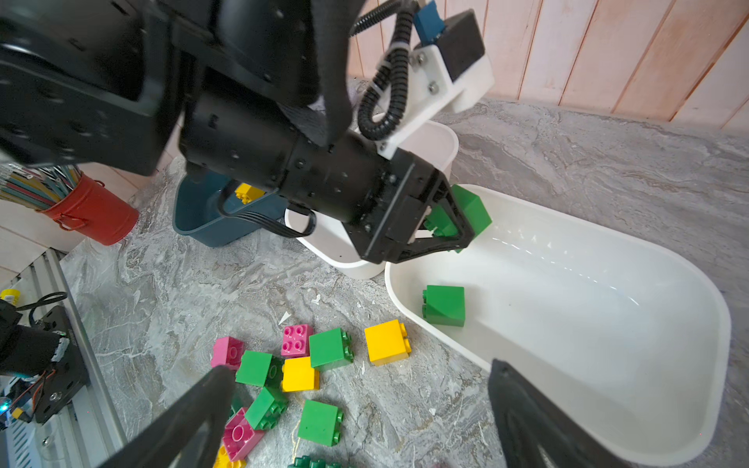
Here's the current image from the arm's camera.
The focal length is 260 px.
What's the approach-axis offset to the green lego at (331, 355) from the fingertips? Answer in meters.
0.133
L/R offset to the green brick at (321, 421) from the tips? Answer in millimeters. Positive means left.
+34
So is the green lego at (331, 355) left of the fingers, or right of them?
left
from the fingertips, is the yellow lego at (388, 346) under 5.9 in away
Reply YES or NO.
NO
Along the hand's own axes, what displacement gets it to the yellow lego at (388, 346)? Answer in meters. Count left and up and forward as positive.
(-0.036, -0.137, +0.128)
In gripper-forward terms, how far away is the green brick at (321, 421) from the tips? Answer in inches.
3.7
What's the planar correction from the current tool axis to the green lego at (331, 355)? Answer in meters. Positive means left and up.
(+0.024, -0.153)
